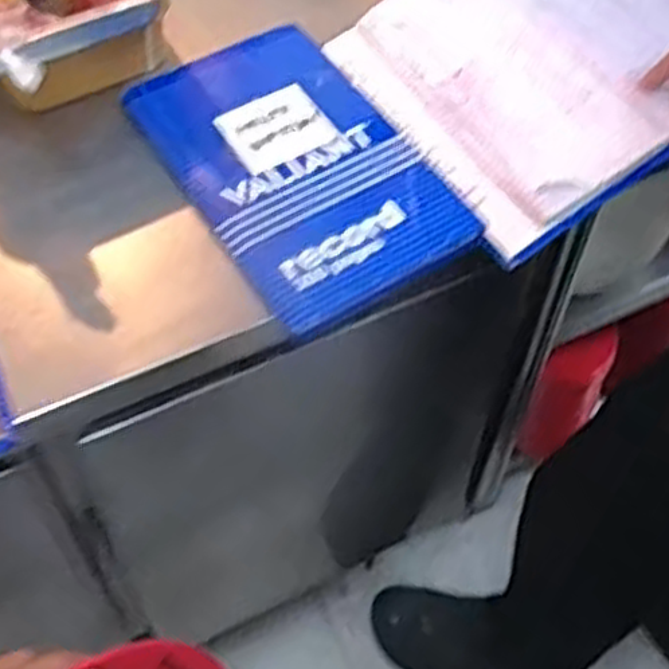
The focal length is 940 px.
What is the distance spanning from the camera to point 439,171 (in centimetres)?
76.2

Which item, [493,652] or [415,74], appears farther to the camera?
[493,652]

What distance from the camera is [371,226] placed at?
725 millimetres

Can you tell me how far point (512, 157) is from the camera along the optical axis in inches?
29.69

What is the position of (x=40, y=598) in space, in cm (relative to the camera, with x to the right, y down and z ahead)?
(-27.5, 24.4, 90.9)

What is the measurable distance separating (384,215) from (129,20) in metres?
0.256

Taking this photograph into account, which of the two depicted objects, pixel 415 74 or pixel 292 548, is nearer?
pixel 415 74

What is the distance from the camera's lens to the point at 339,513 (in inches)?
48.94

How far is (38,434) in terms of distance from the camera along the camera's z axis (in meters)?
0.677

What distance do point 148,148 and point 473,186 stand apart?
0.270m

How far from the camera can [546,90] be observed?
0.780 meters

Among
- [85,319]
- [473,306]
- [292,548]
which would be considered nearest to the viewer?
[85,319]

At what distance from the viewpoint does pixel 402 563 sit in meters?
1.426

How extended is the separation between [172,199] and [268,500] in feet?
1.645

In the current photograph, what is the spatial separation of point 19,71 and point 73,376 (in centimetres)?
21.9

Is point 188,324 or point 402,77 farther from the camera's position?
point 402,77

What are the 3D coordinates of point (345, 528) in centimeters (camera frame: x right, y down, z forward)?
(1.5, 25.1, 126.8)

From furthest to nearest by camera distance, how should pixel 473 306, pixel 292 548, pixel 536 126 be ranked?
pixel 292 548, pixel 473 306, pixel 536 126

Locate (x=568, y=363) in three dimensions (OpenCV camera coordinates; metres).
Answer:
(0.302, 0.035, 1.230)

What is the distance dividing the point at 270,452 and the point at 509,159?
0.444 meters

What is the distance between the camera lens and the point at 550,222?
72.8 centimetres

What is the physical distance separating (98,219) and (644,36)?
507mm

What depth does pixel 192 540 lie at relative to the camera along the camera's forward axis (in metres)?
1.096
